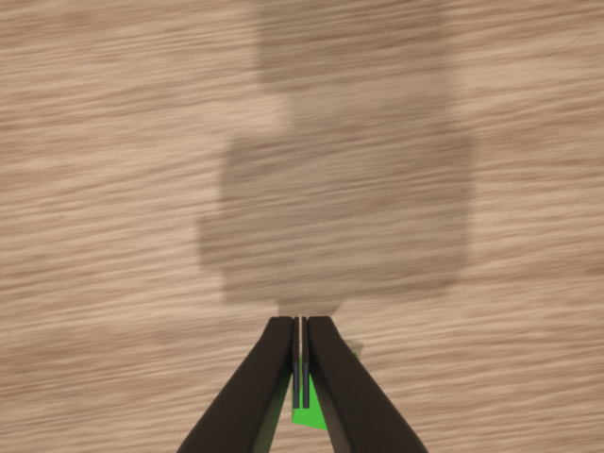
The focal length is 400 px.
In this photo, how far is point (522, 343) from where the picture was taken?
186mm

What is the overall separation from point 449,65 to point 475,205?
60mm

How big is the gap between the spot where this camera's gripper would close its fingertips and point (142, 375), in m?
0.080

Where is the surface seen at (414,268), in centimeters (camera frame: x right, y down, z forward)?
(5.0, 1.9, 17.9)

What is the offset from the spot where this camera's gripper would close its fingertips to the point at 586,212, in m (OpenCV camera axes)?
(0.126, -0.047, 0.021)

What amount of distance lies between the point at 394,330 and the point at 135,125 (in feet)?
0.468

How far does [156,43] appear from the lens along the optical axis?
16.1cm

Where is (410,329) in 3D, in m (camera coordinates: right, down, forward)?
(0.049, 0.047, 0.183)

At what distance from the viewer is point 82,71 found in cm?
16.2

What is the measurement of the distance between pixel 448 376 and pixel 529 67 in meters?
0.139

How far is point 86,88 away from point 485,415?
0.747ft

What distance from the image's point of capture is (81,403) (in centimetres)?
18.3

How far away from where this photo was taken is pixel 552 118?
17.1 centimetres

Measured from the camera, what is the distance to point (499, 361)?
18.7cm

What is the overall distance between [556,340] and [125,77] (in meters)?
0.220

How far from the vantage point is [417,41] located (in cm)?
16.4

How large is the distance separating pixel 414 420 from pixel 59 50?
0.221m

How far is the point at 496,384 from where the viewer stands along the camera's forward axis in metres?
0.188

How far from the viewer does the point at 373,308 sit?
0.592 ft

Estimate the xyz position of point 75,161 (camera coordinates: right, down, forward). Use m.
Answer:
(-0.094, -0.027, 0.167)

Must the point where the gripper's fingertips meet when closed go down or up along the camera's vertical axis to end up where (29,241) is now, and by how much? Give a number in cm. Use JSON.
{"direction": "up", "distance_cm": 3.5}

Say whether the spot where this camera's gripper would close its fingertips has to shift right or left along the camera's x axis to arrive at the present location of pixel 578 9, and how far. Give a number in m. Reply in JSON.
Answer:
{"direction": "right", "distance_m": 0.114}
